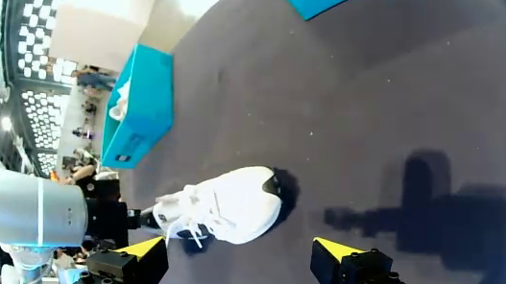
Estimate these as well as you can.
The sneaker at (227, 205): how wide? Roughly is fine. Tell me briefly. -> About 0.09 metres.
